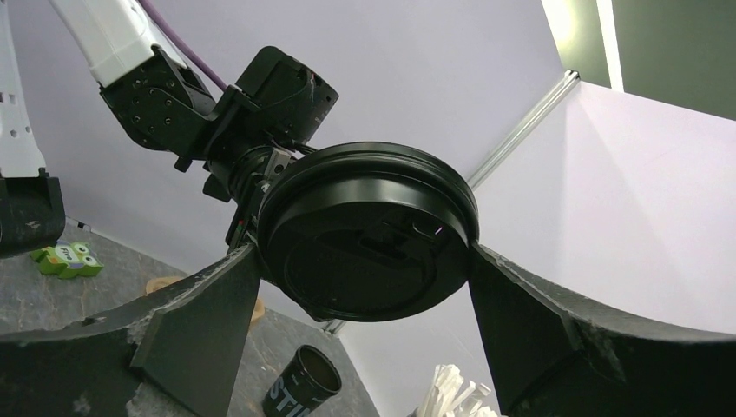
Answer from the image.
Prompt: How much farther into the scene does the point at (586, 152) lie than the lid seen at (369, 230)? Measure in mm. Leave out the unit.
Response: 745

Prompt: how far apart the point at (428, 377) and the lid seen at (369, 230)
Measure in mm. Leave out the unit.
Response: 801

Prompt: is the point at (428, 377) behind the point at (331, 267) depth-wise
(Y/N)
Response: Y

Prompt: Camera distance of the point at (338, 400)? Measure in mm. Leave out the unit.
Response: 744

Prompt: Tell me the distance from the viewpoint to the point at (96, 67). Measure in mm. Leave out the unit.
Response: 279

